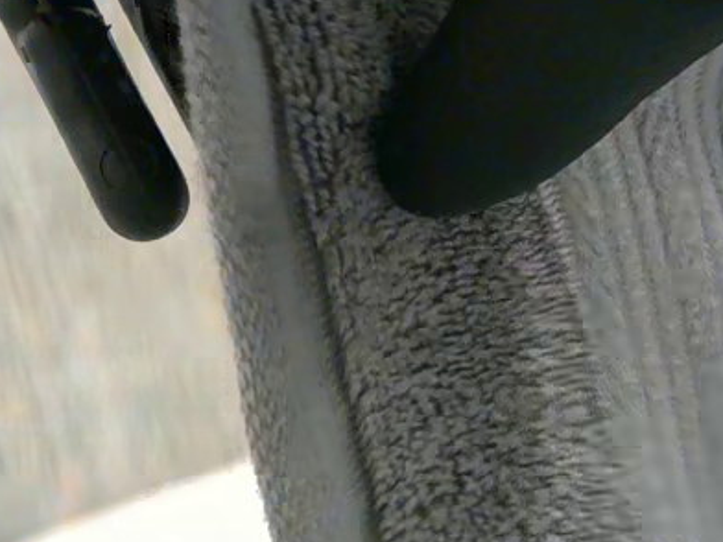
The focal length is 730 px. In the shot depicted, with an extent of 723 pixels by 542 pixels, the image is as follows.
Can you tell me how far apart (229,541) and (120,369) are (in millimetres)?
188

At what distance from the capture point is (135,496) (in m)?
0.663

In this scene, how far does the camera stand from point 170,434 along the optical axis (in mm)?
663

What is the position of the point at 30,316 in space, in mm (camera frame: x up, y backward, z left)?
(-38, -619, 285)

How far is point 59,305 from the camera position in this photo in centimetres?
62.4

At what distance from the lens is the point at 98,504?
65.7 cm

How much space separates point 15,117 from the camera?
591 mm

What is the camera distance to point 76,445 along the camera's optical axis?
645 millimetres

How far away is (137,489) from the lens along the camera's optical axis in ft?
2.175

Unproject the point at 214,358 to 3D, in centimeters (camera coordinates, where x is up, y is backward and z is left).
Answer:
(-7.9, -66.3, 13.4)

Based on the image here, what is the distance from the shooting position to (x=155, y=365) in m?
0.651

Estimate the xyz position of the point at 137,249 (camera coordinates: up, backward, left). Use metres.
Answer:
(0.019, -0.632, 0.197)

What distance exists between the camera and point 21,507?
0.642 m

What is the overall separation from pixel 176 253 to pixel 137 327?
74mm
